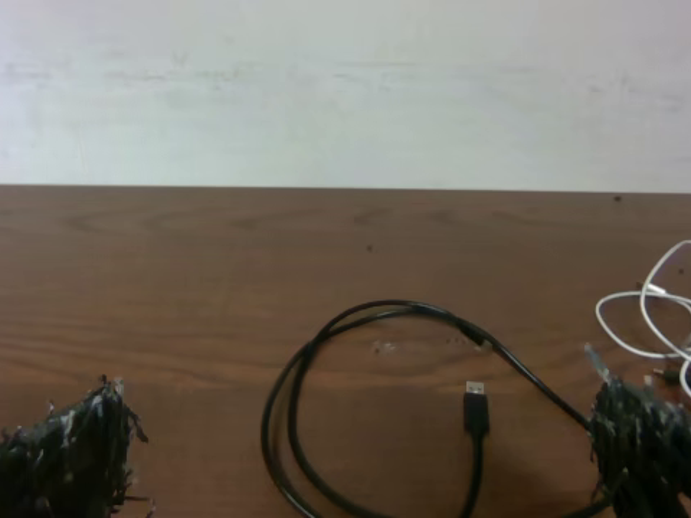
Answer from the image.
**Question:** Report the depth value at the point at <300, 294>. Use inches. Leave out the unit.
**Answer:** 16.3

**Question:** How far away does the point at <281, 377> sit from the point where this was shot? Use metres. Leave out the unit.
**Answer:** 0.326

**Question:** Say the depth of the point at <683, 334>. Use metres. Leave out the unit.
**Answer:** 0.367

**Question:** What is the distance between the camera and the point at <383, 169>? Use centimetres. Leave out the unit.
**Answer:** 60.1

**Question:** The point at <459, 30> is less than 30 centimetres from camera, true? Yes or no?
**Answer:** no

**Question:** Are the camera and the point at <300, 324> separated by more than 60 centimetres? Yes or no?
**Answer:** no

